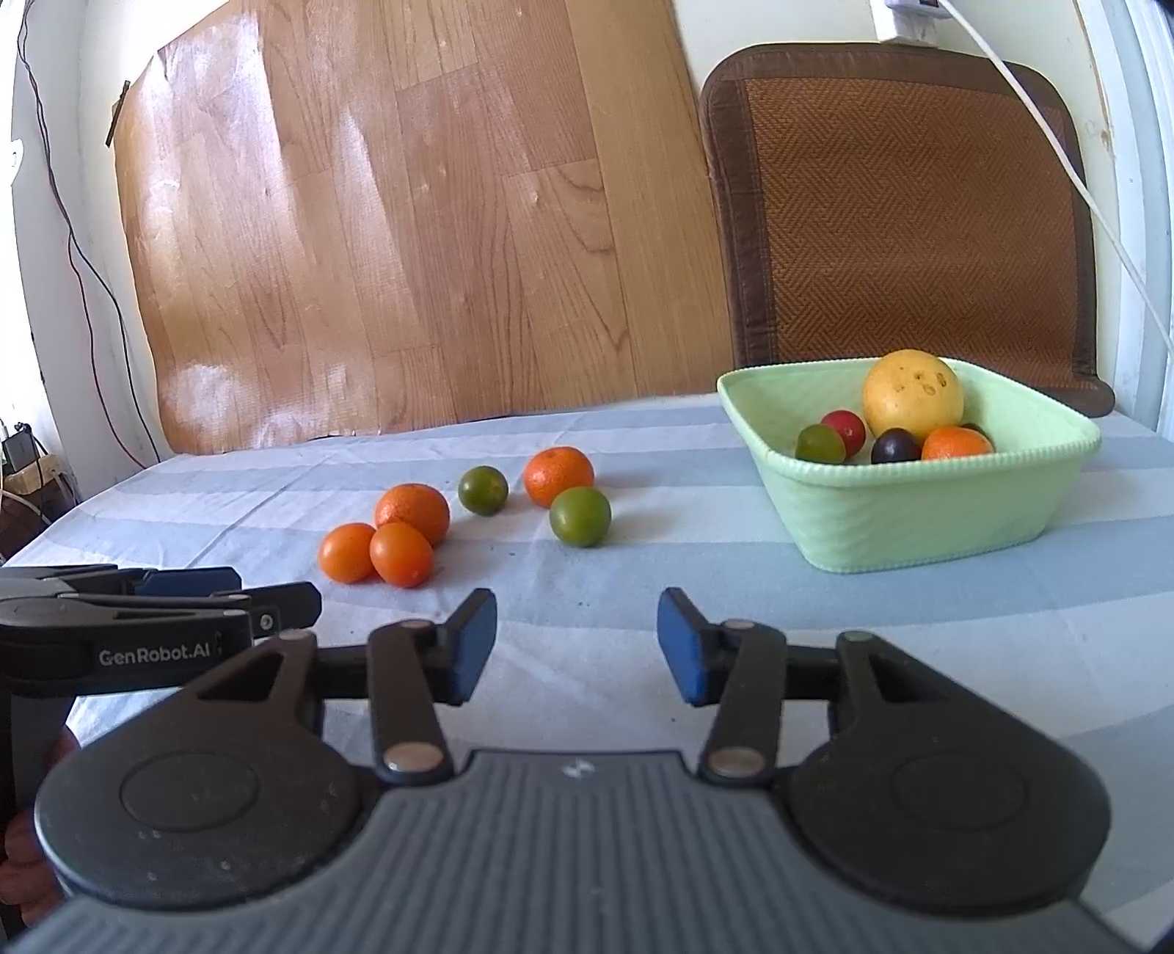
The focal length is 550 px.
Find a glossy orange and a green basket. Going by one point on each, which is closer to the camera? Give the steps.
Glossy orange: pixel (552, 472), depth ≈ 29.4 cm
Green basket: pixel (853, 518), depth ≈ 17.9 cm
Depths: 17.9 < 29.4
Closer: green basket
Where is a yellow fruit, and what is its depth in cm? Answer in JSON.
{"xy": [910, 389], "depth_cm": 25.4}
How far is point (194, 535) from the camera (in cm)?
34.6
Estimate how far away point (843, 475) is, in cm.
16.7
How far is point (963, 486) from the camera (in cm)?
16.4
